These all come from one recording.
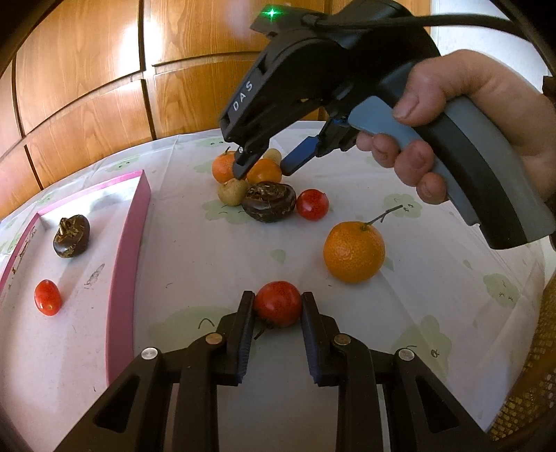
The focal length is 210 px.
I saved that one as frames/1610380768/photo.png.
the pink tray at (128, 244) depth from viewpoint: 12.6 cm
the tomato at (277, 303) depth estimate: 10.3 cm
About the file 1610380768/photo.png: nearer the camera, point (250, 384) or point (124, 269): point (250, 384)
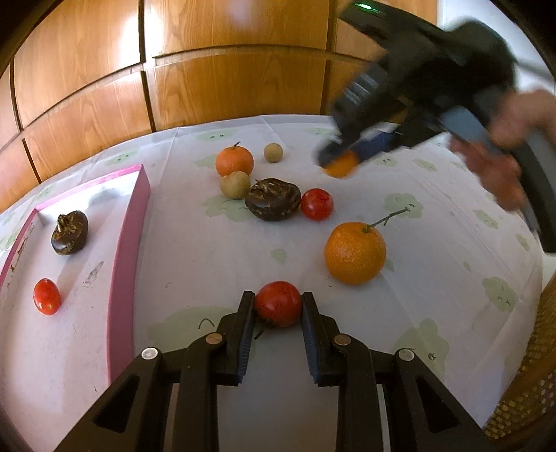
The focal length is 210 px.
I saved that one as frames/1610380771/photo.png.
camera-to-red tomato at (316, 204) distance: 16.7 cm
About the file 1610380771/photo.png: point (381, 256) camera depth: 12.0 cm
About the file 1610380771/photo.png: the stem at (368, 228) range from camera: 12.2 cm
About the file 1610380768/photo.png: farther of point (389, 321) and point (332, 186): point (332, 186)
